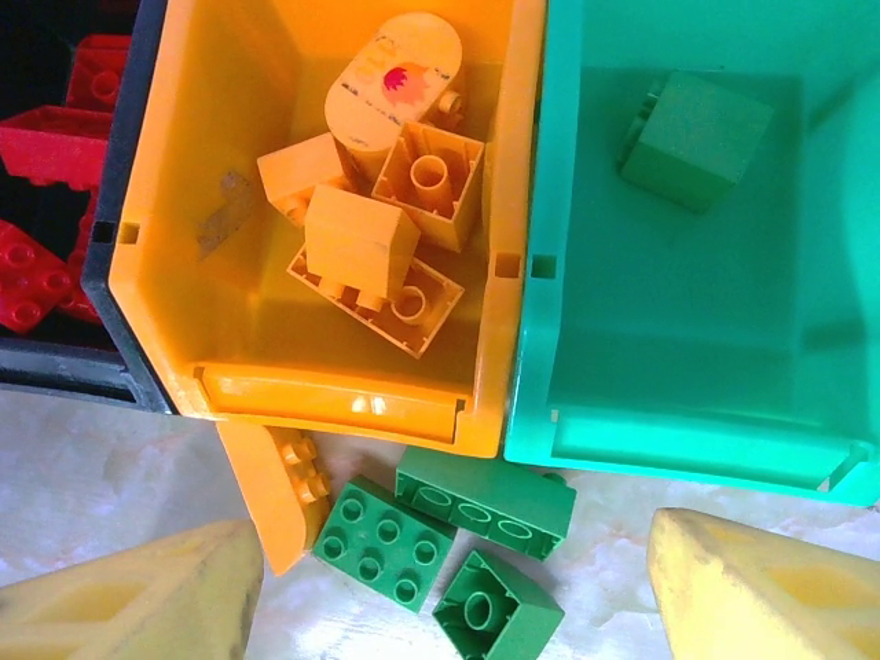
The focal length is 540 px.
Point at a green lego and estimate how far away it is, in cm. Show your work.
Location: (499, 501)
Edge pixels: (401, 461), (568, 525)
Size in pixels = √((568 - 401)² + (525 - 461)²) = 179 px
True size ≈ 6.2 cm
Distance from the camera = focal length · true size / size in pixels = 540 · 6.2 / 179 = 18.7 cm
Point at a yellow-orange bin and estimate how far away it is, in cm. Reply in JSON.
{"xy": [242, 344], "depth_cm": 22.3}
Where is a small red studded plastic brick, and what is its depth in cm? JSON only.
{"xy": [50, 145], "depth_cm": 20.3}
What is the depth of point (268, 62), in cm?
21.7
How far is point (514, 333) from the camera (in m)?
0.149
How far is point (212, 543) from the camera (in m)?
0.079
